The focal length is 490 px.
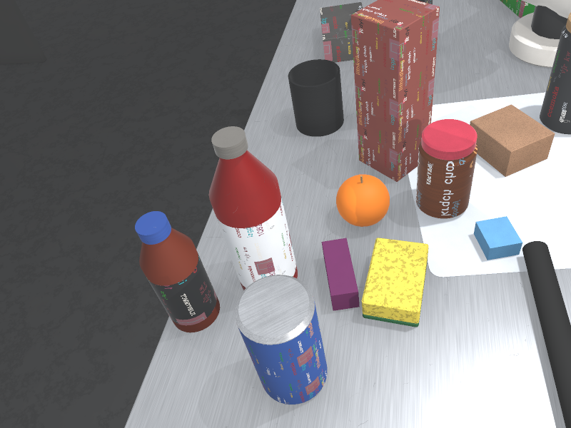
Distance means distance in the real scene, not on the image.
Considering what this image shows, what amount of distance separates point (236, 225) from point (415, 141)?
11.33 inches

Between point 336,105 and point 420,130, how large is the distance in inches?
5.73

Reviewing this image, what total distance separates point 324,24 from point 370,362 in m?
0.640

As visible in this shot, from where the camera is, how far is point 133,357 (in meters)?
1.551

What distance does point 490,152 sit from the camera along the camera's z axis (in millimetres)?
628

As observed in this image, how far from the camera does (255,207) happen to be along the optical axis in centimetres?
44.5

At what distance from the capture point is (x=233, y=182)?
436 mm

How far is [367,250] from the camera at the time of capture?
57.3 centimetres

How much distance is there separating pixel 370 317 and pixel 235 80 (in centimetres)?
232.6

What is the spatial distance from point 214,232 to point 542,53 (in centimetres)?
57.7

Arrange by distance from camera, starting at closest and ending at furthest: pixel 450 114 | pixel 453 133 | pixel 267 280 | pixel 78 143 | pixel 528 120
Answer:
pixel 267 280 → pixel 453 133 → pixel 528 120 → pixel 450 114 → pixel 78 143

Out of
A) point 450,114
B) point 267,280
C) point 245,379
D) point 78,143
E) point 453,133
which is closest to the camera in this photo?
point 267,280

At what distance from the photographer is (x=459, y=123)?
1.764 ft

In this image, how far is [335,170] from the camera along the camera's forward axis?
0.678m

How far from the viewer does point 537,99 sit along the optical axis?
28.30 inches

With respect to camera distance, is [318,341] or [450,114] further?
[450,114]

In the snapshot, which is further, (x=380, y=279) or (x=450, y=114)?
(x=450, y=114)

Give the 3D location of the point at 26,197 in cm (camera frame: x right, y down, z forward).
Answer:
(-117.7, -7.3, 221.0)

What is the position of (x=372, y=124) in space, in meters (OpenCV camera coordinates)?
(0.109, -0.113, 0.615)

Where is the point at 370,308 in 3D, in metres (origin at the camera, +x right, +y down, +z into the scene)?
(0.086, 0.096, 0.494)

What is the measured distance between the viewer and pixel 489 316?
1.611 ft

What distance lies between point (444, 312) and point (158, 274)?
0.952 ft
